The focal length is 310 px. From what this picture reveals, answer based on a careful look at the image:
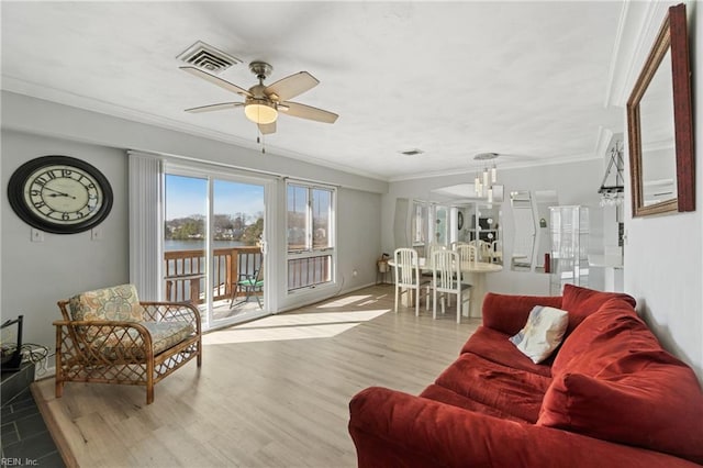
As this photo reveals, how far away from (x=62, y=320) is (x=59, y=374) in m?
0.44

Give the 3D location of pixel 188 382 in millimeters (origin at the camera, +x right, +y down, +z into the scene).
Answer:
(-1359, 1240, 2611)

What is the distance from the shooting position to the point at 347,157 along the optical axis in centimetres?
501

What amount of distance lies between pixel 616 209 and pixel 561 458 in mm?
5087

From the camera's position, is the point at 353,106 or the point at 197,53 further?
the point at 353,106

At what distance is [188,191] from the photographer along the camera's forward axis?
374 cm

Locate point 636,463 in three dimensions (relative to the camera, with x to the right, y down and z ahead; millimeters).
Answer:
(673, 541, 740)

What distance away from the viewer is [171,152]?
3.35 meters

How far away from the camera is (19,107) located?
2.44m

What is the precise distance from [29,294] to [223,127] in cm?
230

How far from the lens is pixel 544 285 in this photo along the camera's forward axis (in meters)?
5.35

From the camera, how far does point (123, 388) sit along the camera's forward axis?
98.9 inches

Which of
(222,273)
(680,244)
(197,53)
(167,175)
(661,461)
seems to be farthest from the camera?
(222,273)

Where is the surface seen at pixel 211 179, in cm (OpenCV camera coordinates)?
(-175, -68, 391)

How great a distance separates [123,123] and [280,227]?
2.32 meters

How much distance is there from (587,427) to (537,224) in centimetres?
530

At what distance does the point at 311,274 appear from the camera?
556cm

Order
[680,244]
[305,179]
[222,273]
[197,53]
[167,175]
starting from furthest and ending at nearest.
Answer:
1. [305,179]
2. [222,273]
3. [167,175]
4. [197,53]
5. [680,244]

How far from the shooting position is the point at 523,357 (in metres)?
2.05

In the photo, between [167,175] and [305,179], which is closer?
[167,175]

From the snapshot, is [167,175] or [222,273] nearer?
[167,175]

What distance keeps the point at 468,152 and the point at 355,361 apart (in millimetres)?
3406

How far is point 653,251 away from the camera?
156 centimetres
